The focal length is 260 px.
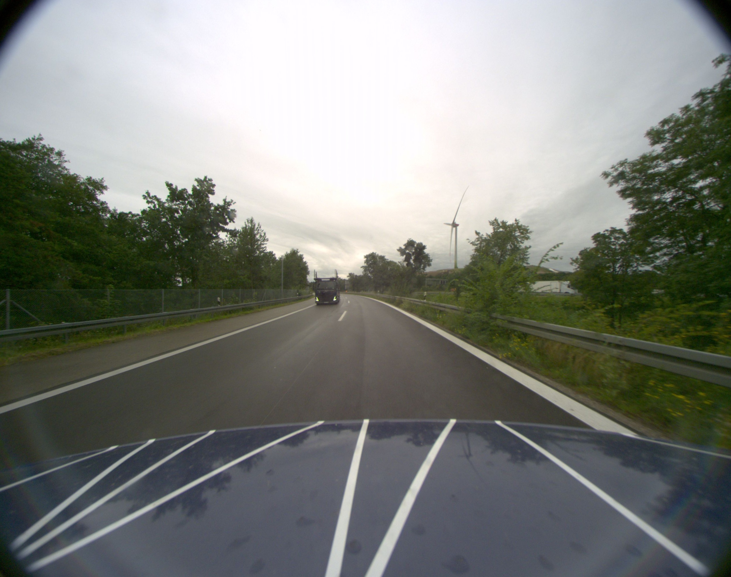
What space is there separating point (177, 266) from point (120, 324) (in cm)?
1564

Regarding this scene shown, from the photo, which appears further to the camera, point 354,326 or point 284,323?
point 284,323

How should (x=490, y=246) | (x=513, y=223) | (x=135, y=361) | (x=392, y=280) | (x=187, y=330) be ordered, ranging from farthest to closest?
(x=392, y=280) → (x=490, y=246) → (x=513, y=223) → (x=187, y=330) → (x=135, y=361)

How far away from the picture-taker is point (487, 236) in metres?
31.3

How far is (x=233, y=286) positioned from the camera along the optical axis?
1038 inches

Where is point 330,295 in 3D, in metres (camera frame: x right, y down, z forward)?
(-4.02, 0.45, 28.19)

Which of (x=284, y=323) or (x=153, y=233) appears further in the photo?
(x=153, y=233)

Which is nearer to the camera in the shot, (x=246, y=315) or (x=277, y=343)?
(x=277, y=343)

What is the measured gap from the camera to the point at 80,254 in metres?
17.5

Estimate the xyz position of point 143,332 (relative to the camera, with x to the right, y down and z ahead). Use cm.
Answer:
(-965, 177, 1107)

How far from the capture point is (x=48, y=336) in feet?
24.9

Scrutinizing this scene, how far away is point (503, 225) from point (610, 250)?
15.8 m

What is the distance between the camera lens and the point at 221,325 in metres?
13.7

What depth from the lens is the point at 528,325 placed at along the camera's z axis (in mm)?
5917

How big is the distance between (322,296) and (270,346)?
792 inches

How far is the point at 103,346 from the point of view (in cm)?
862

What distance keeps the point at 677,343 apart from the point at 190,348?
60.6 feet

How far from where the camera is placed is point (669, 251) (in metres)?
14.6

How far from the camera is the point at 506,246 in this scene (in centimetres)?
2657

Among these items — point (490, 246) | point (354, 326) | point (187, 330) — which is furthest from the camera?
point (490, 246)

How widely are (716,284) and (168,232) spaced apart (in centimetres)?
2759

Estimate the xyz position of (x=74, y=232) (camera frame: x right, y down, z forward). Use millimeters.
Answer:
(-18882, -3833, 16569)

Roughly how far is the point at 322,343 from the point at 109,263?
735 inches
